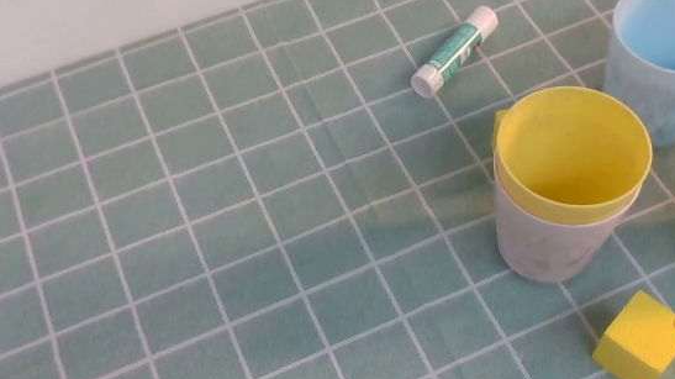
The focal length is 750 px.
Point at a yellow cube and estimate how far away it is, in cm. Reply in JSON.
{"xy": [642, 341], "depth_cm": 39.5}
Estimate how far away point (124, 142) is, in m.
0.513
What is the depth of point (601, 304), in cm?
44.4
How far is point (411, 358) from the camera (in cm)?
43.1
